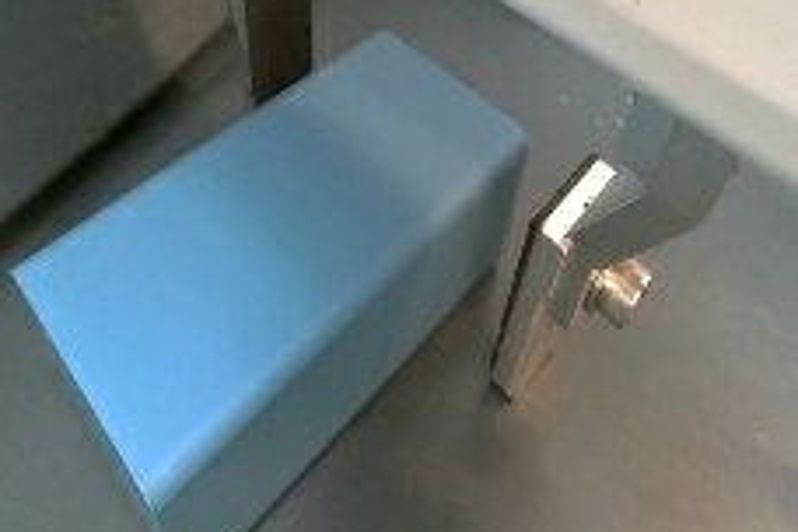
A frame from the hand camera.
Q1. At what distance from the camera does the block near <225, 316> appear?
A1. 9.7 cm

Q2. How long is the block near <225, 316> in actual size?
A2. 9.7 cm

